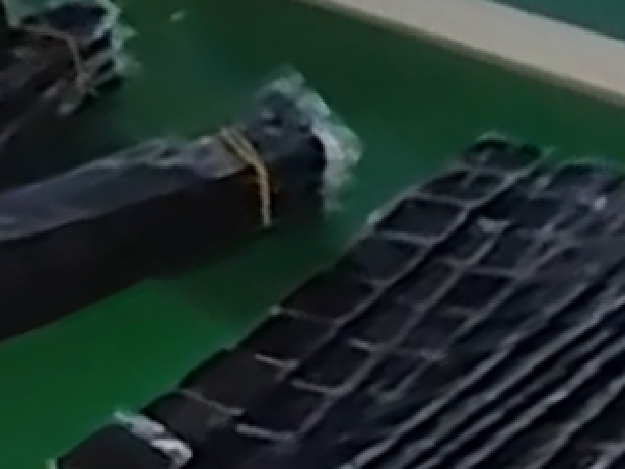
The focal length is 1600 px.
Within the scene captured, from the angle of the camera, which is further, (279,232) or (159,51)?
(159,51)

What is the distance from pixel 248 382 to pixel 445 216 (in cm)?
13.7

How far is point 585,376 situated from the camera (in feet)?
1.971

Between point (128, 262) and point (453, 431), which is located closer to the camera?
point (453, 431)

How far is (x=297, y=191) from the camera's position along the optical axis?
2.488 feet

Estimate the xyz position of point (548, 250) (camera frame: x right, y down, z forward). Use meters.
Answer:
(0.105, 0.007, 0.713)

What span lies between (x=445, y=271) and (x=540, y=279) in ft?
0.152

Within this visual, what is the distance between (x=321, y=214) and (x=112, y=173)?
4.03 inches

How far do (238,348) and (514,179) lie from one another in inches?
6.64

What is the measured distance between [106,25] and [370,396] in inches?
11.87

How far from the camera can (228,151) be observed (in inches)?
29.19

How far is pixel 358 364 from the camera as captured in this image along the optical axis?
2.209ft

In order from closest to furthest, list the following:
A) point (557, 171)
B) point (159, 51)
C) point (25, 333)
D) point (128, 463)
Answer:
point (128, 463) → point (25, 333) → point (557, 171) → point (159, 51)

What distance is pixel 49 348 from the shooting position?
0.702m

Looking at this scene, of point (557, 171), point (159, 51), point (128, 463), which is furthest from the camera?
point (159, 51)

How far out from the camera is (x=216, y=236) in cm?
74.2

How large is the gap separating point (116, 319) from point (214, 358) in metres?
0.056

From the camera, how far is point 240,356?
0.687 metres

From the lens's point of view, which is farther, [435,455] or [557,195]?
[557,195]

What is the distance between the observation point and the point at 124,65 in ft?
2.880

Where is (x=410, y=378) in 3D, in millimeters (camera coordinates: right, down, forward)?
(40, 59, 656)

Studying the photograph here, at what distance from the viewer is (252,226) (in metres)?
0.748

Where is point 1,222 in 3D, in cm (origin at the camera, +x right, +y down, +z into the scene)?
(-13.6, -0.5, 69.3)
